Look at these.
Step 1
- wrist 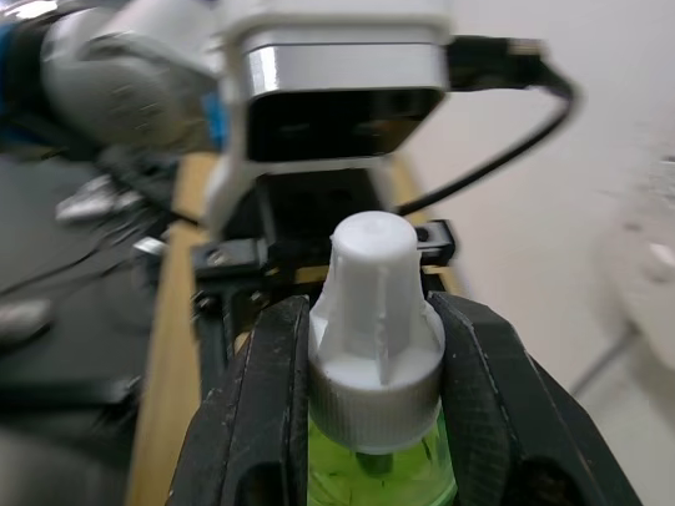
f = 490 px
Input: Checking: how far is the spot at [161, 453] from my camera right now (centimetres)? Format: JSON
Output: {"estimate_cm": 36}
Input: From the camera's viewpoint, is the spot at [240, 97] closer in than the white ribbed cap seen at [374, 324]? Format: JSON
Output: {"estimate": false}
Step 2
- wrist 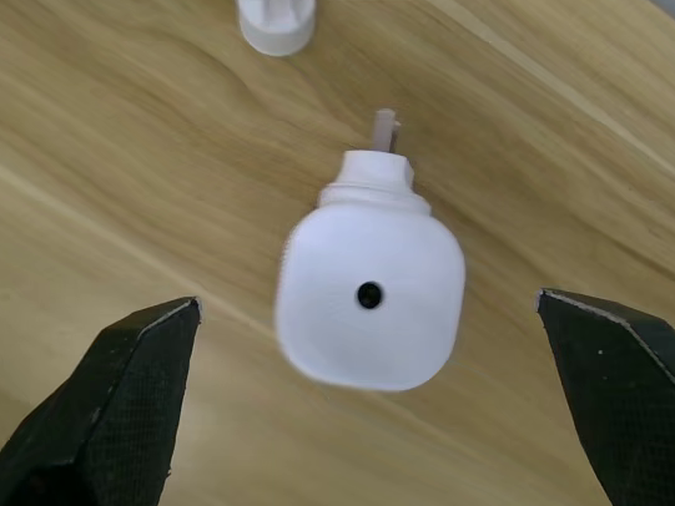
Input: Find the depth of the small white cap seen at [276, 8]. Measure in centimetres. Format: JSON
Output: {"estimate_cm": 16}
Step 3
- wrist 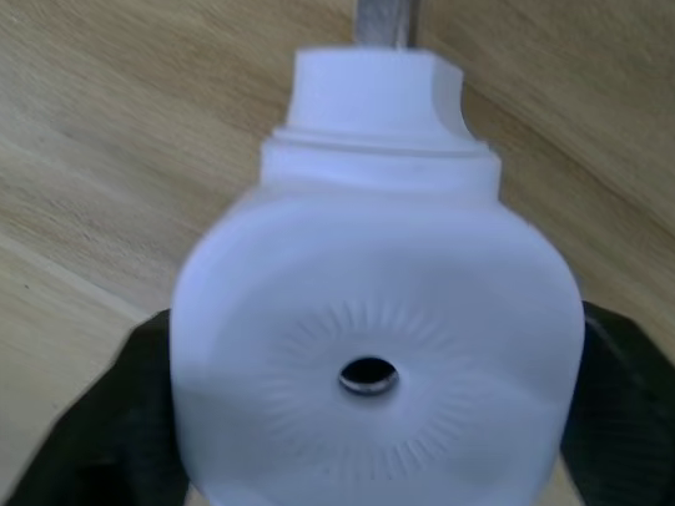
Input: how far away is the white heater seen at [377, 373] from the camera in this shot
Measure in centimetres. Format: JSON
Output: {"estimate_cm": 8}
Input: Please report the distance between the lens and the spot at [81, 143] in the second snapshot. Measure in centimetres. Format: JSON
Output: {"estimate_cm": 17}
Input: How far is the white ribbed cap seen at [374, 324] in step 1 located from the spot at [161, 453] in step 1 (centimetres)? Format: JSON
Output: {"estimate_cm": 34}
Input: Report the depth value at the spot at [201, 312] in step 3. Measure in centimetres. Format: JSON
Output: {"estimate_cm": 6}
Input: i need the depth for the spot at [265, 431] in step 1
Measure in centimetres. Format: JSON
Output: {"estimate_cm": 6}
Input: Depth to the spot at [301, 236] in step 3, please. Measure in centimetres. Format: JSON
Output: {"estimate_cm": 6}
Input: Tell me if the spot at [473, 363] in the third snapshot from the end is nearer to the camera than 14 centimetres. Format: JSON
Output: {"estimate": true}
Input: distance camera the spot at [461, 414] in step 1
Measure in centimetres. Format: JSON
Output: {"estimate_cm": 8}
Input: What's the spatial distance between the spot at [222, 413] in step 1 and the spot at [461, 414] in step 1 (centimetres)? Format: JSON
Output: {"estimate_cm": 4}
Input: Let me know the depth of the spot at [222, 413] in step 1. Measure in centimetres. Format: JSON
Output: {"estimate_cm": 7}
